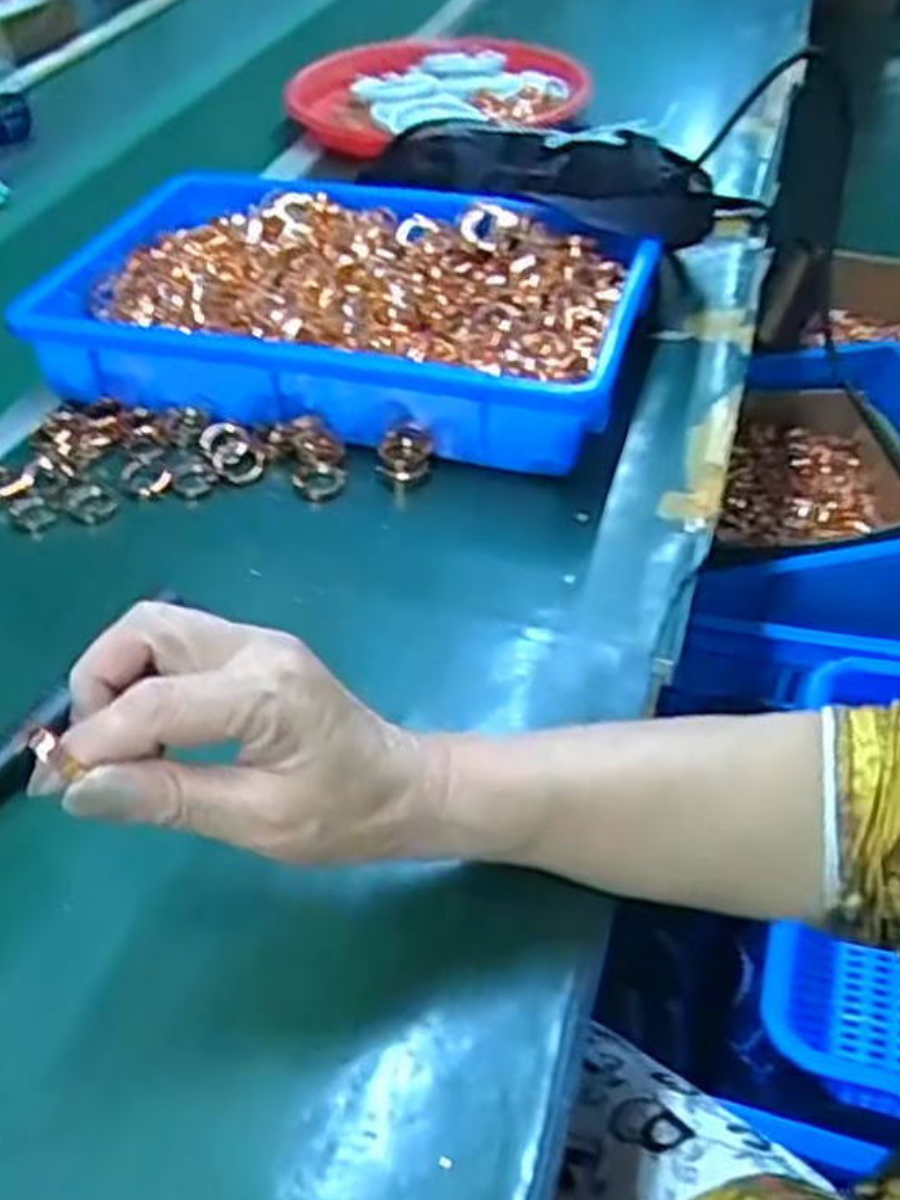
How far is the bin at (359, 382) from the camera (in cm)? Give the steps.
Edges: (15, 300), (614, 398)
Physical size ≈ 39.1 cm
Size in the image = √((614 - 15)² + (398 - 300)²) = 607 px
Focal length ≈ 1020 px
Distance from the camera = focal length × physical size / size in the image = 1020 × 39.1 / 607 = 65.7 cm
